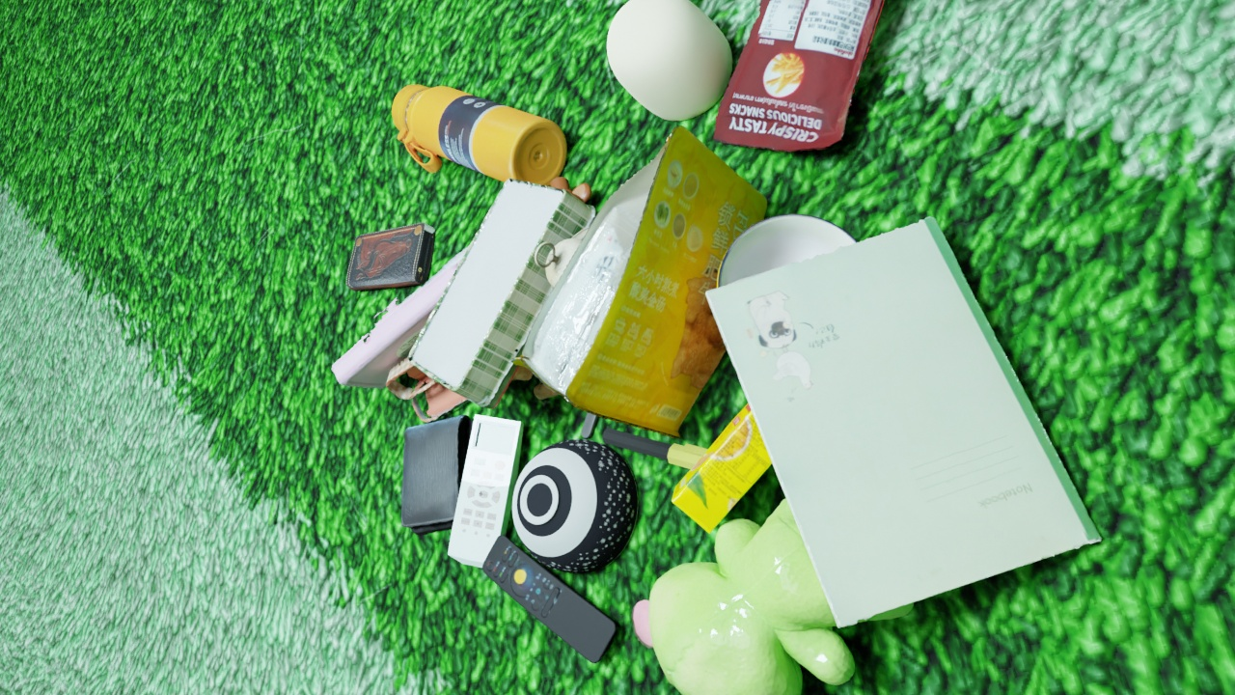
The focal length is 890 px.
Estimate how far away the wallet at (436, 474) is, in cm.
91.6
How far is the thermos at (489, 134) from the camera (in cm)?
96.4
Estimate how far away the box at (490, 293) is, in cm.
80.8
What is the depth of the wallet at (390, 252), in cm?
104.4
